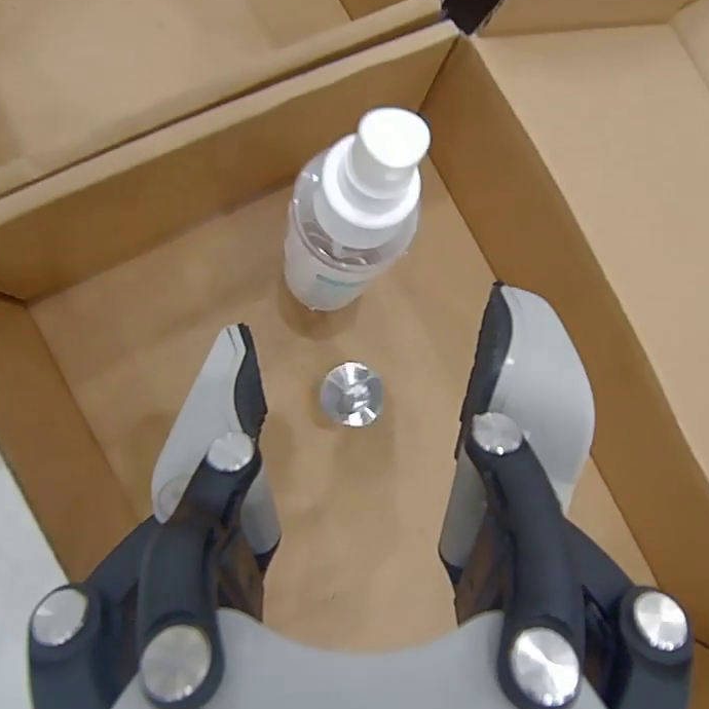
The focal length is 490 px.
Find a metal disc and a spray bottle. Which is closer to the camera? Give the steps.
Metal disc: pixel (353, 398), depth ≈ 23.4 cm
Spray bottle: pixel (353, 215), depth ≈ 12.6 cm
Comparison: 12.6 < 23.4
Closer to the camera: spray bottle
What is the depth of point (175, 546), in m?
0.072
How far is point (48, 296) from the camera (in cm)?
21.4
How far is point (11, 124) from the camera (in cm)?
21.8
